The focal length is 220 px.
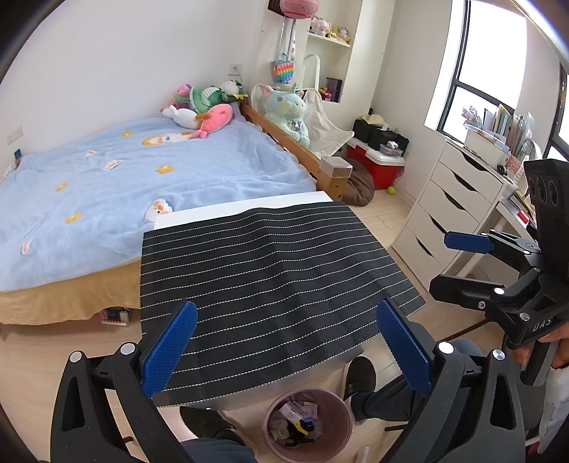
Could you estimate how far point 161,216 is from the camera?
0.386 metres

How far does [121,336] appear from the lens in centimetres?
59.3

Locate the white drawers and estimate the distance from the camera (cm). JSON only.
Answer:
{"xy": [448, 210], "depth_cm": 78.4}

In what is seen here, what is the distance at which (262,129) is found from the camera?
0.948 meters

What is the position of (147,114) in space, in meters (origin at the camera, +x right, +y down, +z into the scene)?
(-0.920, -0.835, 1.045)

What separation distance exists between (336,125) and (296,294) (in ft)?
5.210

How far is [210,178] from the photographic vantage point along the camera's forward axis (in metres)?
0.591

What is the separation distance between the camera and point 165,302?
0.263 metres

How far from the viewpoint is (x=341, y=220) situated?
1.467ft

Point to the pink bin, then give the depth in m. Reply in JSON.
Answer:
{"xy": [307, 423], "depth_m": 0.477}

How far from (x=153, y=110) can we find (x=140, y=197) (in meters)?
1.014

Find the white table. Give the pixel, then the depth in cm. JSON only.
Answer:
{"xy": [227, 212], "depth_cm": 41.8}

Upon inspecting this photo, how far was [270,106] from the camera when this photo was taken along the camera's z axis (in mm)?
1055

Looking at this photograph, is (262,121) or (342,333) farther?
(262,121)

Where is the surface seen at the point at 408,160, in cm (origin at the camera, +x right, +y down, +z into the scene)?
(96.0, -64.5, 146.5)

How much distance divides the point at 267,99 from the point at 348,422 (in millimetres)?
1421

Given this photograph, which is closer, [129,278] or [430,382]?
[430,382]

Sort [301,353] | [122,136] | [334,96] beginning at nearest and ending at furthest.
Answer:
1. [301,353]
2. [122,136]
3. [334,96]

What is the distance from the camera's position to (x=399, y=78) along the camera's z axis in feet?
3.998

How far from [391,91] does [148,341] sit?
202.4 centimetres
